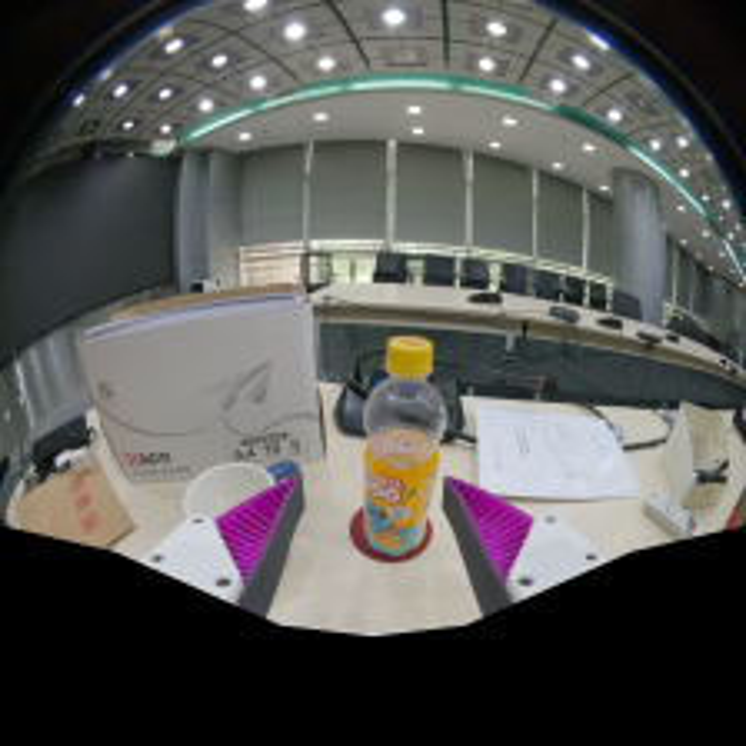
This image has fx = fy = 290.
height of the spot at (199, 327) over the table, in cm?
20.7

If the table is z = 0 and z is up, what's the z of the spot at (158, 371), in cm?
16.6

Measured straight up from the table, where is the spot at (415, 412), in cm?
17.4

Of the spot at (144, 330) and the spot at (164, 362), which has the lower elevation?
spot at (164, 362)

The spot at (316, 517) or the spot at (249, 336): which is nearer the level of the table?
spot at (316, 517)

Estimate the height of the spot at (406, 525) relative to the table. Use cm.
6.4

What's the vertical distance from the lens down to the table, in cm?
27.2

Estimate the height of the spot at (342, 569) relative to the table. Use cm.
0.0

